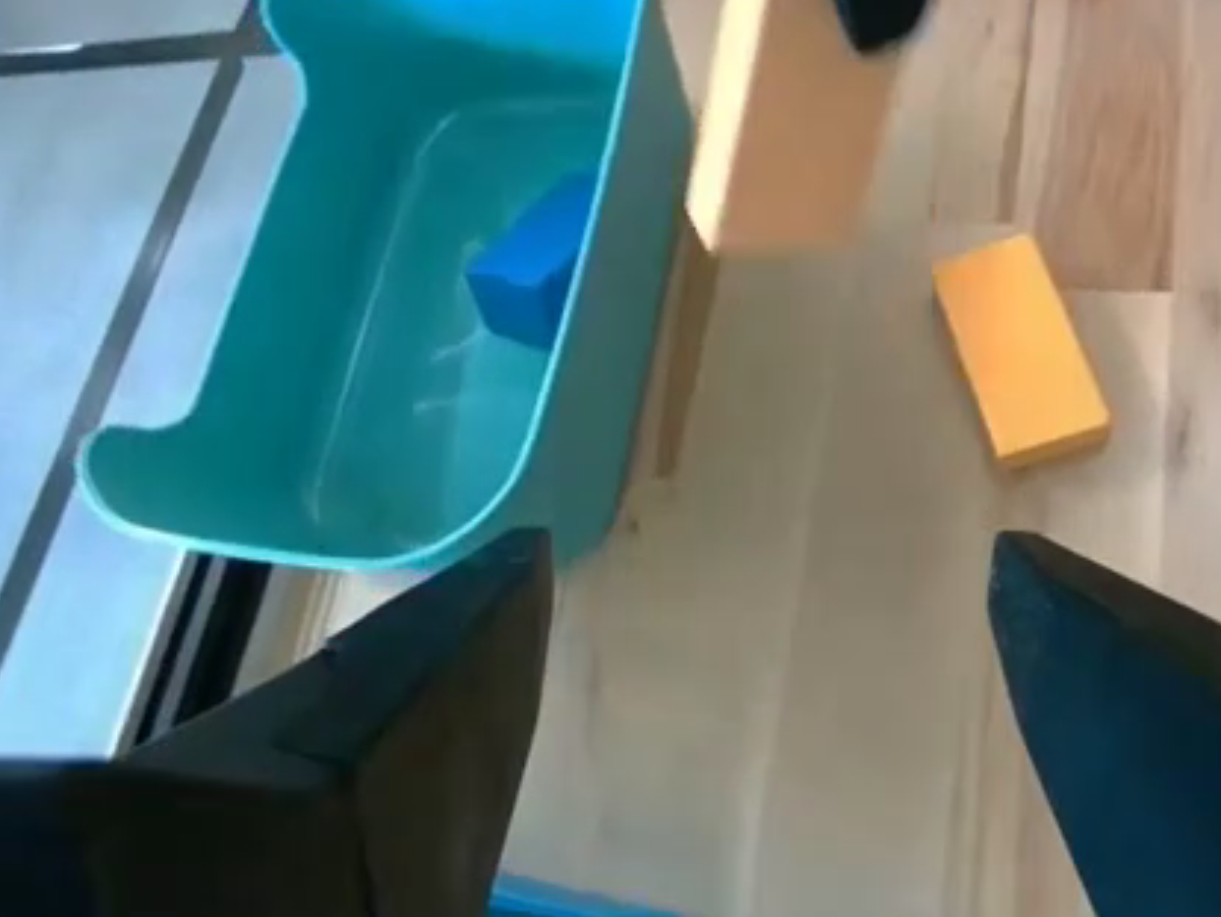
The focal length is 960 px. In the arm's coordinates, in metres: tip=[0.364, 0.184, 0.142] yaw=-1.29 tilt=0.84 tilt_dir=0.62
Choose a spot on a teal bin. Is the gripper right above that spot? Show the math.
Teal bin: pixel (390, 434)
Spot straight below the gripper: (955, 723)
Gap right in the image ~ -0.176 m
Gap up in the image ~ 0.100 m
Image right, in the arm's axes = (cos(yaw), sin(yaw)) = (cos(-1.29), sin(-1.29)) = (0.277, -0.961)
Image up, in the arm's axes = (-sin(yaw), cos(yaw)) = (0.961, 0.277)
Move = gap right * image right + gap up * image up = -0.176 * (0.277, -0.961) + 0.100 * (0.961, 0.277) = (0.047, 0.197) m
Target = tip + move = (0.364, 0.184) + (0.047, 0.197) = (0.411, 0.381) m
Distance to move = sqrt(0.047**2 + 0.197**2) = 0.203 m
Lined up (within 0.02 m)? 0.203 >= 0.02, so no
